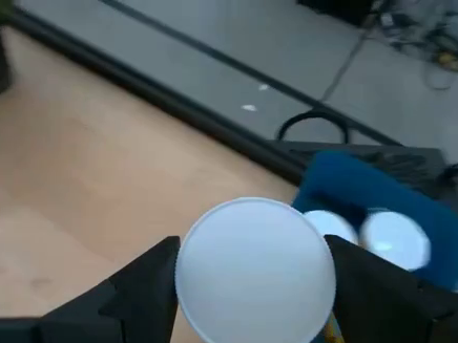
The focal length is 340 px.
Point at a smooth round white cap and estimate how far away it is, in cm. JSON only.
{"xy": [256, 275], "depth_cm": 9.3}
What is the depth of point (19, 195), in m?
0.287
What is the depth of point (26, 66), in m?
0.364
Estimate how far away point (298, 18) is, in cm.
204.6
